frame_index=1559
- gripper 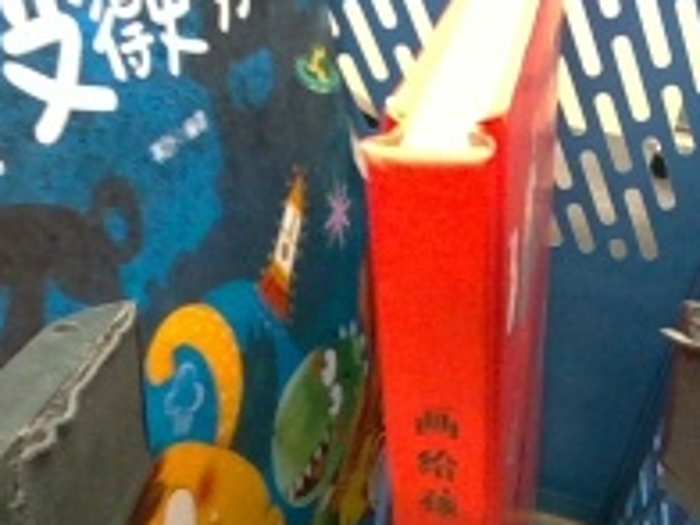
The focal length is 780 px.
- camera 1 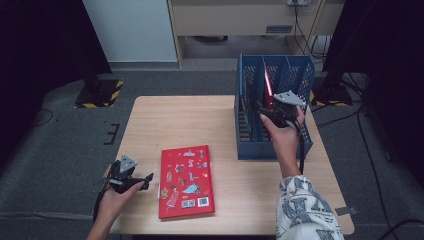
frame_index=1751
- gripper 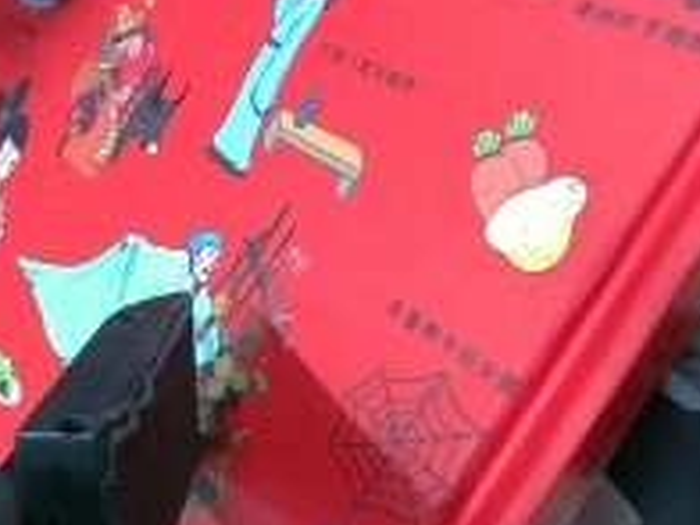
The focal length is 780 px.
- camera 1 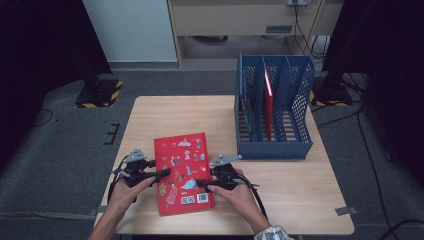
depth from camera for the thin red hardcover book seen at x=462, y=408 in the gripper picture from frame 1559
About 6.9 centimetres.

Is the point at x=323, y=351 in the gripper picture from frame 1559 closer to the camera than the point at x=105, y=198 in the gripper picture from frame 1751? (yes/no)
No.

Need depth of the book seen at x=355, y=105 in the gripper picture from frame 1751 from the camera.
About 9.6 centimetres.

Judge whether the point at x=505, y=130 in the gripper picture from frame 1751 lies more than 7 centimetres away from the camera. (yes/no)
Yes.

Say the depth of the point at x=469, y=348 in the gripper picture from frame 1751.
About 7.8 centimetres.

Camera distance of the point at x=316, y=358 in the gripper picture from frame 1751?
About 8.9 centimetres.

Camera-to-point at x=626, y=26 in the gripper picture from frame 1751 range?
About 7.7 centimetres.

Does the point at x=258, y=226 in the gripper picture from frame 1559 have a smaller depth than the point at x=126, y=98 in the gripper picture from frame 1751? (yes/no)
No.

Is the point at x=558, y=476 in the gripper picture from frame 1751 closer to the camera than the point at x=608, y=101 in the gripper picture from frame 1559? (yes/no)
Yes.

